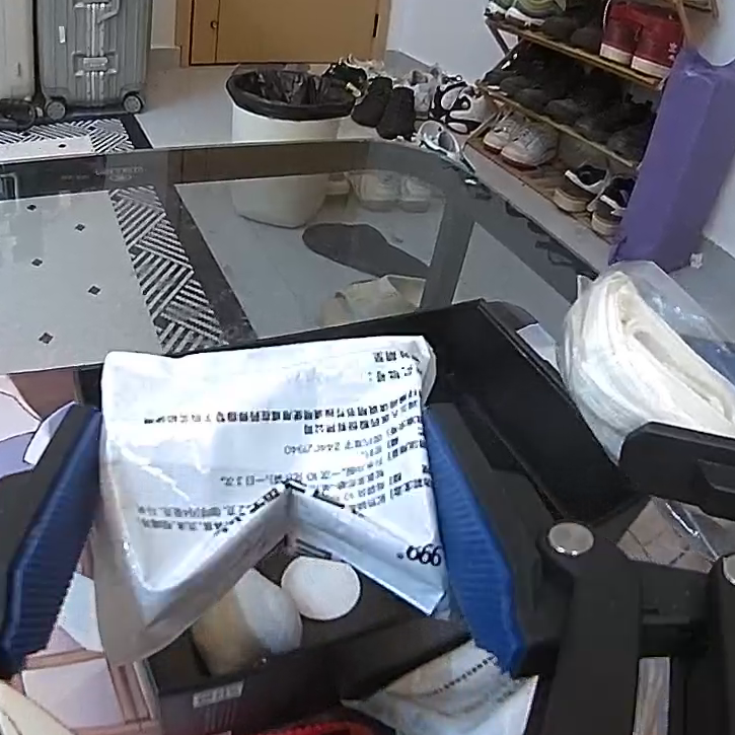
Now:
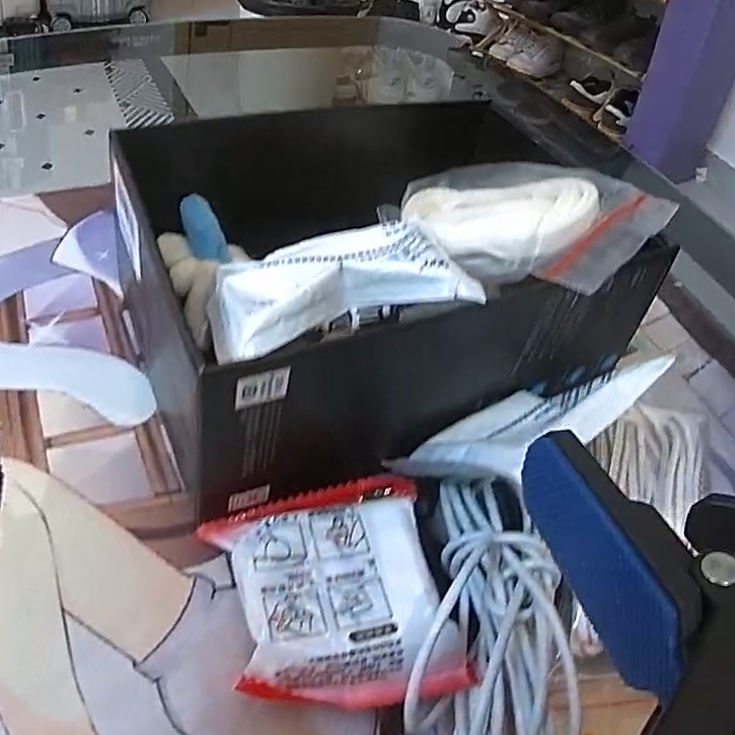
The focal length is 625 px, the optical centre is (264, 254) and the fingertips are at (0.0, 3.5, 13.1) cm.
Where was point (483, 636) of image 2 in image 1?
out of view
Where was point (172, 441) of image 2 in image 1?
[142, 677]
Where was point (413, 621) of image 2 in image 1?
out of view
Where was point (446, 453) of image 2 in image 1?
[402, 711]
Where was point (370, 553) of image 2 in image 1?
out of view
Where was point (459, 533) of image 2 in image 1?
out of view
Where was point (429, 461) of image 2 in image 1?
[385, 713]
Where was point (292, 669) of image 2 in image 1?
out of view
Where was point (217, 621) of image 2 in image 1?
out of view
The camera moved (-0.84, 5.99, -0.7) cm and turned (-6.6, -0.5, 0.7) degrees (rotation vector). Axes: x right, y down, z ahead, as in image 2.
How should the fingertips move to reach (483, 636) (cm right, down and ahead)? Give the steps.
In image 1: out of view, so can't triangulate
Estimated depth ≈ 13.3 cm
Right of the camera ≈ 5.7 cm
Down from the camera ≈ 9.9 cm
Offset = (right, down, depth) - fingertips = (5.7, 9.9, 13.3) - (0.0, 3.5, 13.1) = (5.7, 6.4, 0.2) cm
Between the fingers? no
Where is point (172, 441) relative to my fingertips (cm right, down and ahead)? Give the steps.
In image 1: (142, 677)
Lens distortion: too large to triangulate
Estimated depth ≈ 18.8 cm
Right of the camera ≈ -2.9 cm
Down from the camera ≈ 5.9 cm
Offset = (right, down, depth) - fingertips = (-2.9, 5.9, 18.8) - (0.0, 3.5, 13.1) = (-2.9, 2.4, 5.7) cm
Between the fingers? no
